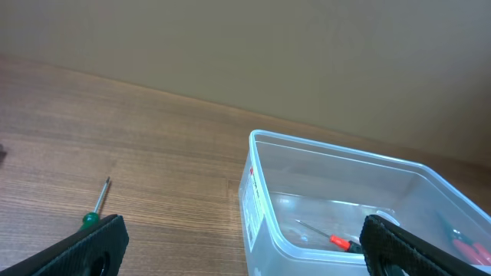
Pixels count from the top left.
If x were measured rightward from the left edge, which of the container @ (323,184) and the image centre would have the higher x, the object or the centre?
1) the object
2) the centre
1)
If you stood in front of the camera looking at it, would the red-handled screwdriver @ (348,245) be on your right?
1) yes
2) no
2)
